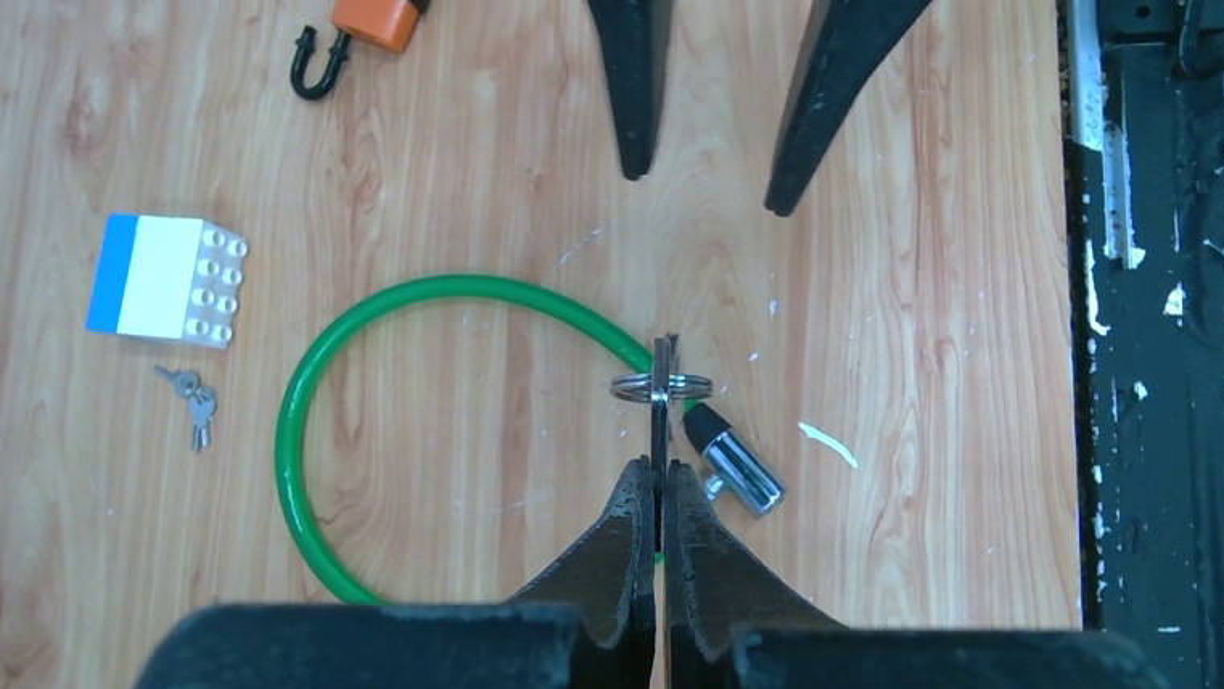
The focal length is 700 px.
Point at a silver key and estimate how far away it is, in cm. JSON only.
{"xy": [203, 395], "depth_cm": 38.0}
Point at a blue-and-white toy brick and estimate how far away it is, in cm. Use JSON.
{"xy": [171, 266], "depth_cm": 35.9}
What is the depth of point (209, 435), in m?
0.379
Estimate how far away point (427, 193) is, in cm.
37.7
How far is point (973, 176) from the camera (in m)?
0.335
